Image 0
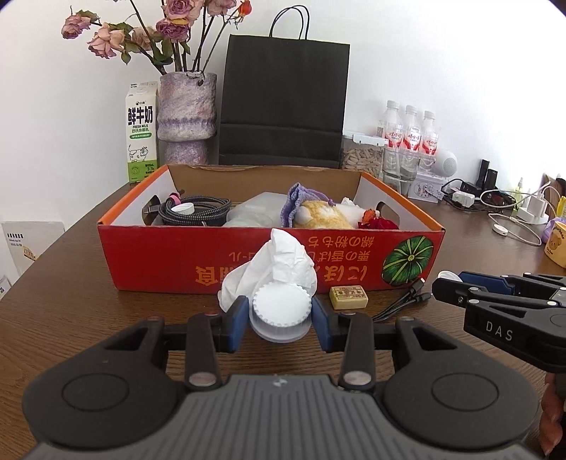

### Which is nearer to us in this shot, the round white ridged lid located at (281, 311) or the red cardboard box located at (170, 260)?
round white ridged lid

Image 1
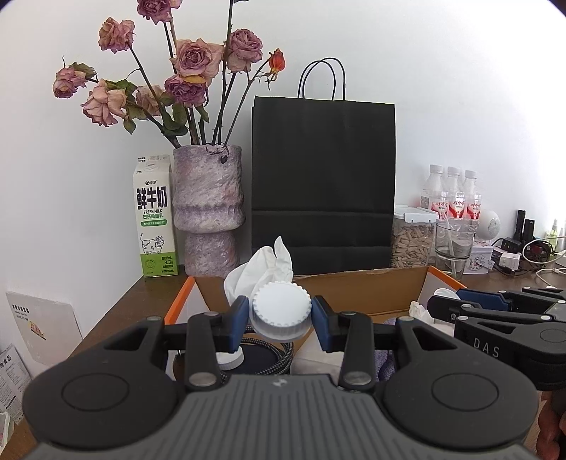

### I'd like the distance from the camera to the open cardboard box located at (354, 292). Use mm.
334

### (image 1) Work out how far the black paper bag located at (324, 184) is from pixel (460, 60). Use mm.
574

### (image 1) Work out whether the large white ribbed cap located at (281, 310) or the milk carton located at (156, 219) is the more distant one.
milk carton

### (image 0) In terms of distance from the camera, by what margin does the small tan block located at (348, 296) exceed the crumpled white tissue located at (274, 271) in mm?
64

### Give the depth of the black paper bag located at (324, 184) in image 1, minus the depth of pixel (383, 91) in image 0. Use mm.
-137

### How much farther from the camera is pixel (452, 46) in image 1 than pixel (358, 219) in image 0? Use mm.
158

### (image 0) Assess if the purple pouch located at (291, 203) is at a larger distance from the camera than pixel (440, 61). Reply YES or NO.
NO

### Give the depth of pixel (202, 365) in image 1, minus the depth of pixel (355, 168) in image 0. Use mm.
-497

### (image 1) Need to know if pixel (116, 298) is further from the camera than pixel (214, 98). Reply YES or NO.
YES

